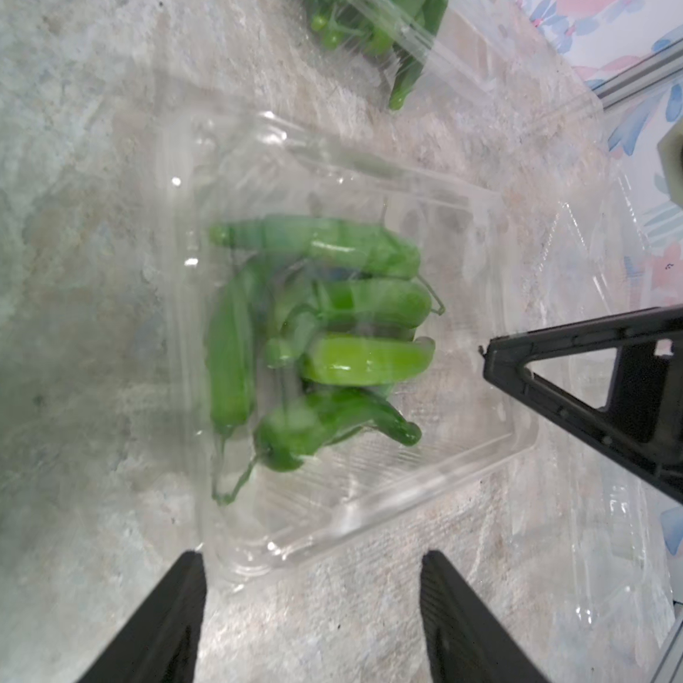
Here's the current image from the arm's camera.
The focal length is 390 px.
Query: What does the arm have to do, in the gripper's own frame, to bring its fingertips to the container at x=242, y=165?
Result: 34mm to the left / 73mm up / 144mm forward
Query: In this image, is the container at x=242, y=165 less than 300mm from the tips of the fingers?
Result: yes
